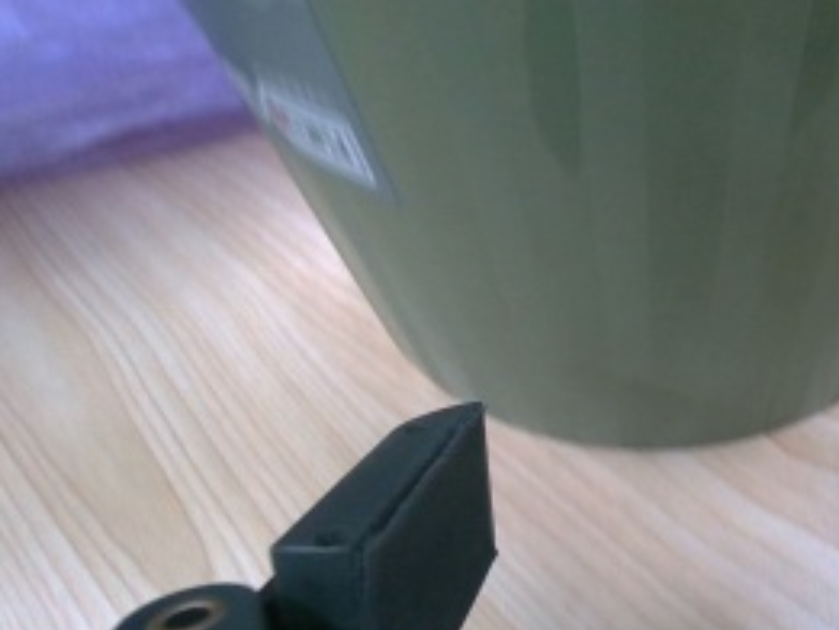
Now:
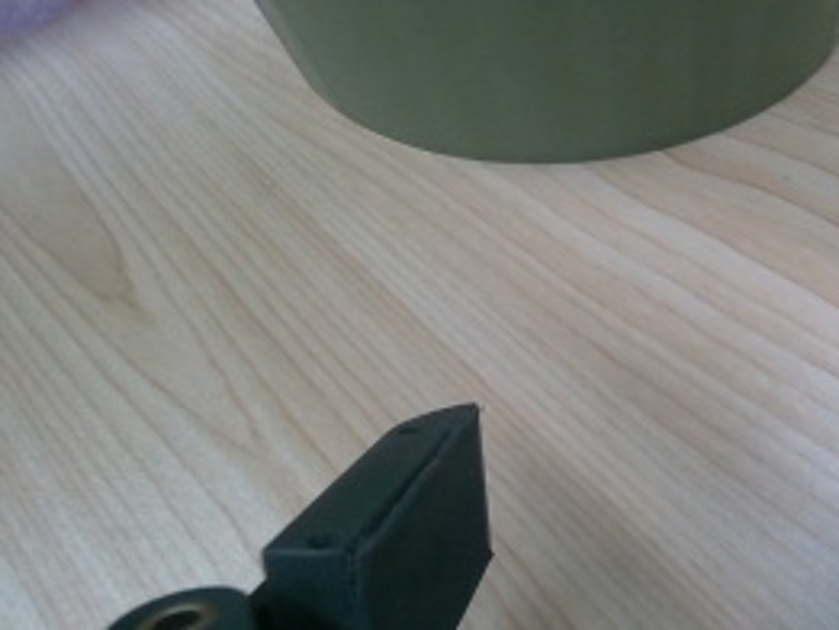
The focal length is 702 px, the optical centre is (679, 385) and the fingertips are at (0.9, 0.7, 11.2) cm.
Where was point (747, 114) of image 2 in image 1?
out of view
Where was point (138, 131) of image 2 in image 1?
[223, 401]
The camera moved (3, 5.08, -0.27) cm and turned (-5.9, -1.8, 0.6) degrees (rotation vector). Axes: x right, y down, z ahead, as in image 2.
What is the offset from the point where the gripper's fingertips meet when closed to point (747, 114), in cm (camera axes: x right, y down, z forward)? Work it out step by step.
In image 1: out of view, so can't triangulate
Depth by eye ≈ 17.0 cm
Right of the camera = (x - centre x) × depth / focal length = (747 - 679) × 17.0 / 702 = 1.6 cm
Down from the camera = (y - centre y) × depth / focal length = (114 - 385) × 17.0 / 702 = -6.6 cm
Offset = (right, down, depth) - fingertips = (1.6, -6.6, 17.0) - (0.9, 0.7, 11.2) = (0.7, -7.3, 5.8) cm
Between the fingers? no
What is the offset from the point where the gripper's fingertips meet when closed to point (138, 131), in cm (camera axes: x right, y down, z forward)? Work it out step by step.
In image 1: (223, 401)
Lens distortion: small
Corrected for the turn = (223, 401) rotated by (5.9, 1.8, -0.6) degrees = (252, 334)
Shift in y = 334 - 131 = 203 px
Pixels from centre = 334 - 385 = -51 px
Depth = (focal length × move down - pixels from centre × move ahead) / shift = (702 × 5.08 - (-51) × (-0.27)) / 203 = (3566.16 - 13.77) / 203 = 3552.39 / 203 = 17.5 cm
Right of the camera ≈ -13.7 cm
Down from the camera ≈ -6.4 cm
Offset = (right, down, depth) - fingertips = (-13.7, -6.4, 17.5) - (0.9, 0.7, 11.2) = (-14.6, -7.1, 6.3) cm
Between the fingers? no
